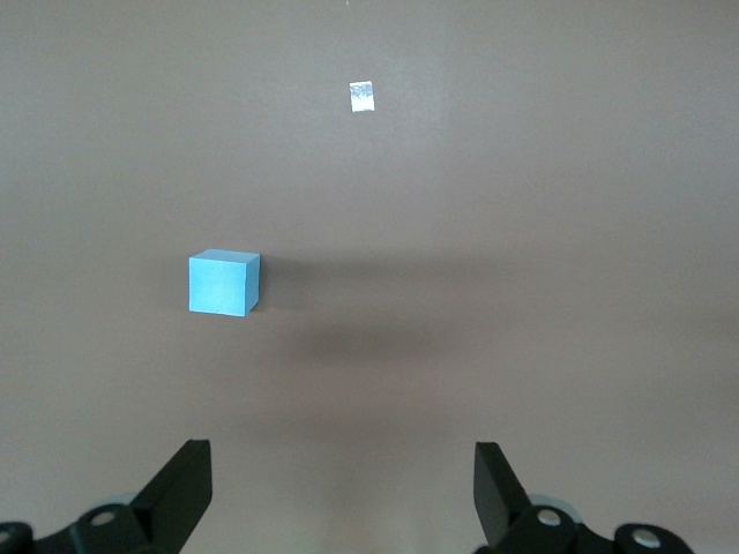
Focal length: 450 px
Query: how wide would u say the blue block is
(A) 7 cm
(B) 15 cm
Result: A
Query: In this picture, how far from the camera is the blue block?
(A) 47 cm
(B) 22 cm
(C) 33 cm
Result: A
